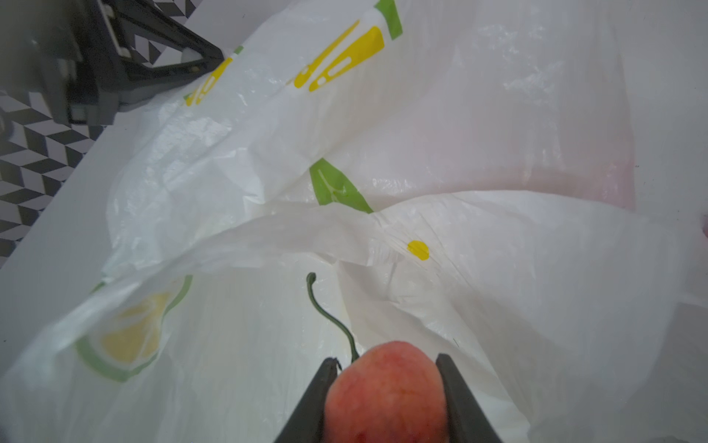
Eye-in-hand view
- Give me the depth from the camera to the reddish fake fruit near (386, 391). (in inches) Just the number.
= 2.6
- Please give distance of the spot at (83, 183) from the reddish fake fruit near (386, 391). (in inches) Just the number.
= 18.9
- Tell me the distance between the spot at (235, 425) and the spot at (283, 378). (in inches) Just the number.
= 2.0
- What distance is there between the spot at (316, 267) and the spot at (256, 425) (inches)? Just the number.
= 4.9
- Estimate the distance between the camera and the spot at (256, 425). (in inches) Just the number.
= 7.7
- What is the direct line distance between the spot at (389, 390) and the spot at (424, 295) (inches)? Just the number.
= 5.3
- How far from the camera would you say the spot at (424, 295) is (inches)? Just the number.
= 7.7
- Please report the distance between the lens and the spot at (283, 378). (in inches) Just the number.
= 8.0
